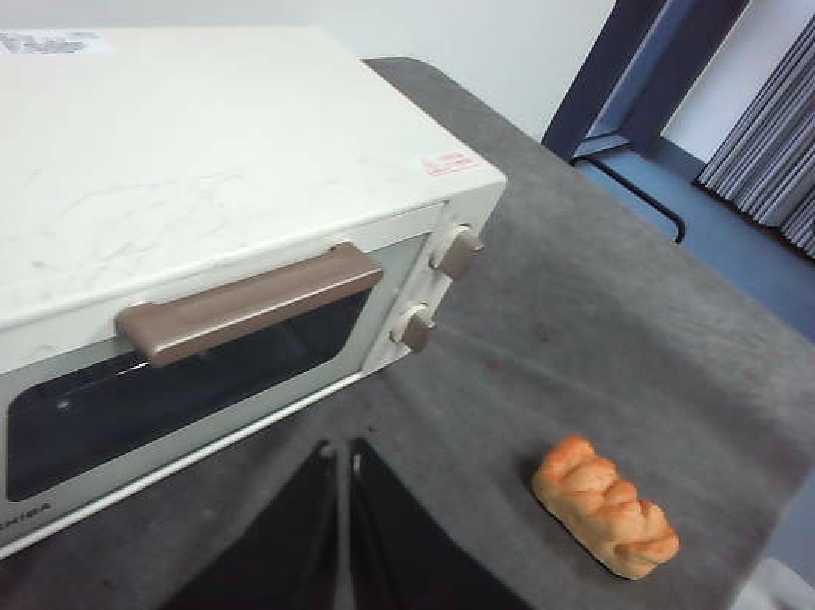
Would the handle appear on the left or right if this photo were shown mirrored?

right

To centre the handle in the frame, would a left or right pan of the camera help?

left

